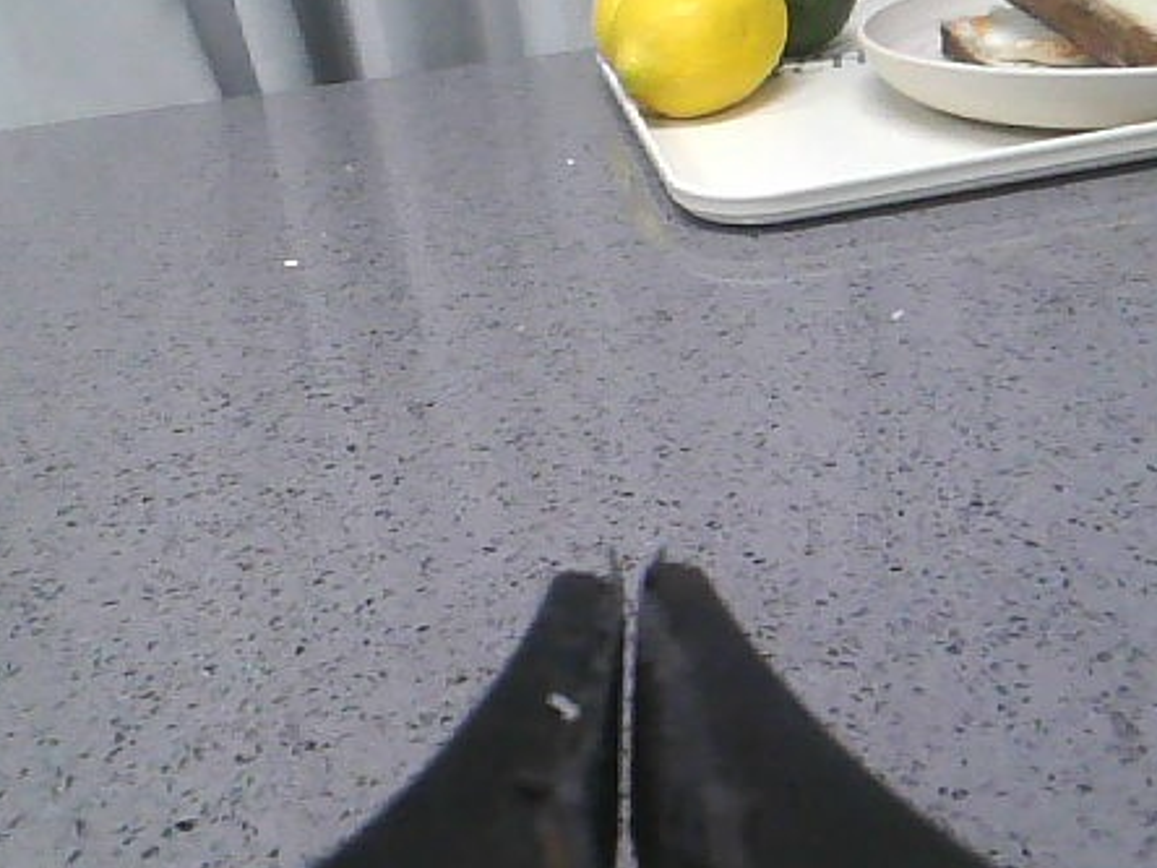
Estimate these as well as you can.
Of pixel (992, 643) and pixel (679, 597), pixel (679, 597) is higher.
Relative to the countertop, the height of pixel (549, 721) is 8.9 cm.
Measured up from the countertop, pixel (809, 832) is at 9.3 cm.
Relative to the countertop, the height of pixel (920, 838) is 9.2 cm.
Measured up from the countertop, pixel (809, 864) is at 9.5 cm.
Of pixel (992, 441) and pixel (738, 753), pixel (738, 753) is higher.
